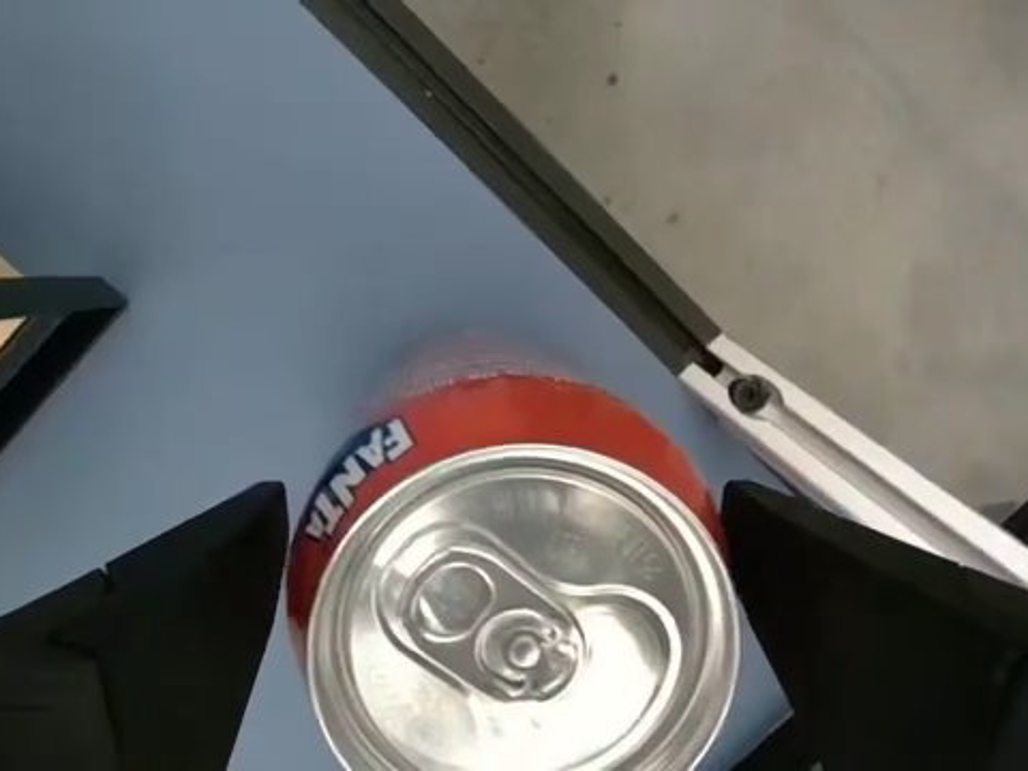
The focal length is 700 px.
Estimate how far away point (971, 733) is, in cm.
6.2
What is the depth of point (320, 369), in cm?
20.2
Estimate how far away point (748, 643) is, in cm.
21.5
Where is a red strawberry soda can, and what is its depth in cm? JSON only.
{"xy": [512, 609], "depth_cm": 8.7}
